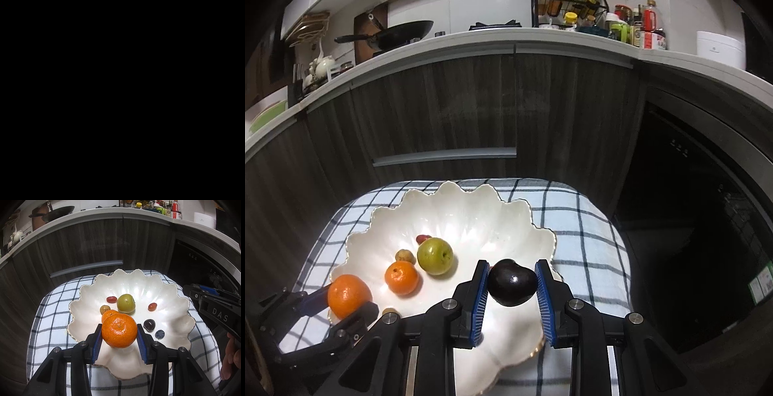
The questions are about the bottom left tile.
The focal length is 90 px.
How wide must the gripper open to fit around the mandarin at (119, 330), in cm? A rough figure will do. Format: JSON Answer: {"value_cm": 4}
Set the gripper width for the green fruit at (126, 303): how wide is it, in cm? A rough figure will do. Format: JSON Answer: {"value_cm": 4}
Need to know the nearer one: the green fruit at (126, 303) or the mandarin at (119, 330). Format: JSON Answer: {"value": "mandarin"}
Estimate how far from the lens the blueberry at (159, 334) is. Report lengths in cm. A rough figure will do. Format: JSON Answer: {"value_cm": 19}
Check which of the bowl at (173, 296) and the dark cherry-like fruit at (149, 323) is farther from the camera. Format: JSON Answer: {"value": "bowl"}
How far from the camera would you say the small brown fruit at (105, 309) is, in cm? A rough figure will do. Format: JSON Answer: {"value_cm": 23}
